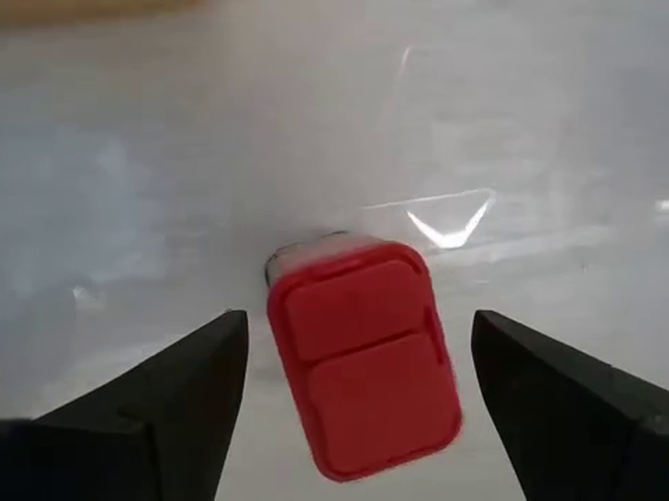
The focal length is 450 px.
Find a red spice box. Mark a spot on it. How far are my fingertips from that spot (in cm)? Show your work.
Where the fingertips would meet: pixel (365, 333), depth ≈ 11.0 cm
Red spice box: pixel (361, 354), depth ≈ 12.5 cm
Ahead = object depth − fingertip depth = 12.5 − 11.0 = 1.5 cm
Right of the fingertips ≈ 0.0 cm
Down from the fingertips ≈ 0.8 cm
Total distance = √(ahead² + right² + down²) = √(1.5² + 0.0² + 0.8²) = 1.7 cm
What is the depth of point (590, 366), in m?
0.076
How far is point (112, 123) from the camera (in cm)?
18.9
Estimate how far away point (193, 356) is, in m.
0.077
